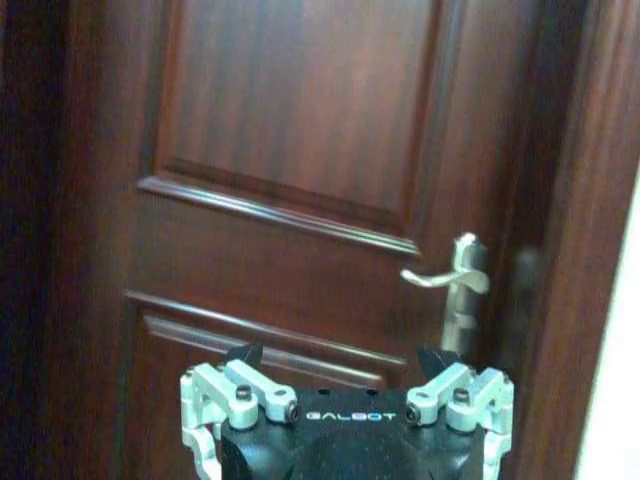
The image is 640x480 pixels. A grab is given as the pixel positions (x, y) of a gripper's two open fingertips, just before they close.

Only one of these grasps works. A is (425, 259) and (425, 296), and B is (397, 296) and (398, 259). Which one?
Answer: A

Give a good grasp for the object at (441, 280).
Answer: [[436, 289], [438, 259]]

